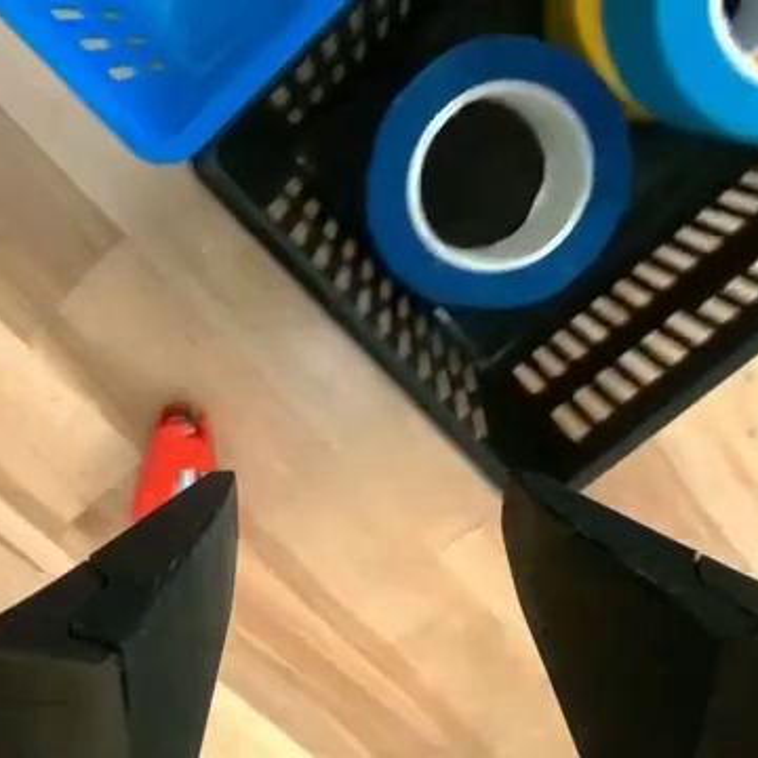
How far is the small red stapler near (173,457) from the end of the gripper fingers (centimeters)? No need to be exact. ~10 cm.
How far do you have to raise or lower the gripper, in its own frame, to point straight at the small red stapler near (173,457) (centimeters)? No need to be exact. 3 cm down.
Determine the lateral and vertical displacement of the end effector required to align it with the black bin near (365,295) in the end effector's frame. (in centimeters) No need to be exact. 0 cm left / 2 cm up.
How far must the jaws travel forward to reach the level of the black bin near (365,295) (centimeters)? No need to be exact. ~5 cm.
